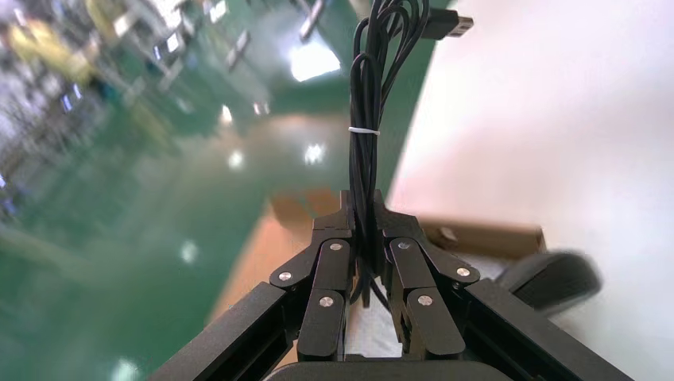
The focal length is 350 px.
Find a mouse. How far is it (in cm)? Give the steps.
Position in the image: (552, 278)
Endpoints: (536, 255), (563, 310)
Size in pixels = √((563 − 536)² + (310 − 255)²) = 61 px
Actual size ≈ 4.5 cm
Distance from the camera = focal length × actual size / size in pixels = 350 × 4.5 / 61 = 25.8 cm
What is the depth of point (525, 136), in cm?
39.2
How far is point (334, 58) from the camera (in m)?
2.415
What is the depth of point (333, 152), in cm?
185.0
